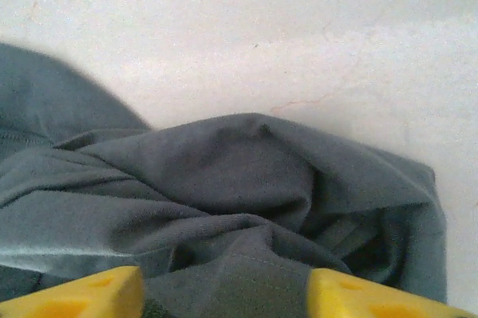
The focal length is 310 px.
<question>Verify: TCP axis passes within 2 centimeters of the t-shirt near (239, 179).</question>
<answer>Yes</answer>
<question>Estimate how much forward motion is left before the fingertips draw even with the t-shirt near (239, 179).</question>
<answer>5.8 centimeters</answer>
